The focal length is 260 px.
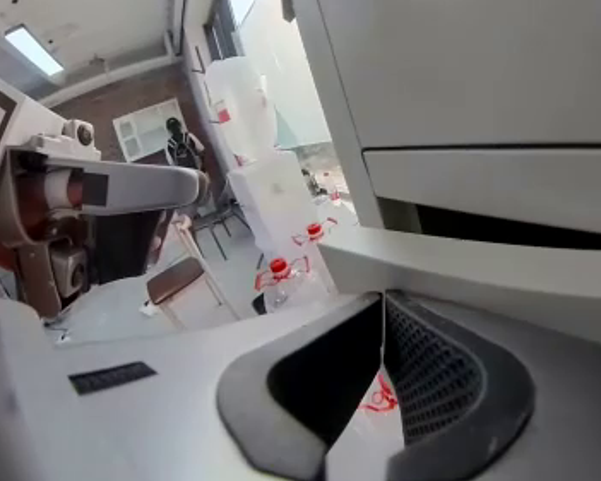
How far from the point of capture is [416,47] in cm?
7.0

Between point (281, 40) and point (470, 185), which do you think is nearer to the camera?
point (470, 185)

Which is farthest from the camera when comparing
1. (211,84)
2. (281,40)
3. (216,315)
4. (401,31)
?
(216,315)

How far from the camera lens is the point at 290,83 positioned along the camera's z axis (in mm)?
1666

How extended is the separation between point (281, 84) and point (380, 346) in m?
2.085

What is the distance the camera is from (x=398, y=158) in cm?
11.3

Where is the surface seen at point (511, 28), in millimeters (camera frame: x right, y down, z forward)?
(56, -57, 39)

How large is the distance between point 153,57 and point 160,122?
0.989m

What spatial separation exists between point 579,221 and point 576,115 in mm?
37

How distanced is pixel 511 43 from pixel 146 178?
0.201 m

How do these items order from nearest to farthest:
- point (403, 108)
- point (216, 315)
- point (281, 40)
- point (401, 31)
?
1. point (401, 31)
2. point (403, 108)
3. point (281, 40)
4. point (216, 315)

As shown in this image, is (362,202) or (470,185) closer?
(470,185)

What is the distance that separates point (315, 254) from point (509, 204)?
41.49 inches

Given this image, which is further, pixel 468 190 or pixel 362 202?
pixel 362 202

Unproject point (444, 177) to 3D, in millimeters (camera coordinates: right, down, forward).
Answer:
(60, -25, 95)

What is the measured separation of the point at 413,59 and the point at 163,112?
431.0 centimetres

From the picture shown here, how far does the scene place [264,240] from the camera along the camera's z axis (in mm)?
1378

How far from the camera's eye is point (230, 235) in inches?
121.52

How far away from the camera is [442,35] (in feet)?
0.191

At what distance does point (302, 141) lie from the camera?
6.521 ft

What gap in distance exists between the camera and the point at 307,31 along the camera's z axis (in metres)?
0.119

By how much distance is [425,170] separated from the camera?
10.2 centimetres

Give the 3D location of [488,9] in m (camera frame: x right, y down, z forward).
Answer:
(0.051, -0.065, 0.040)
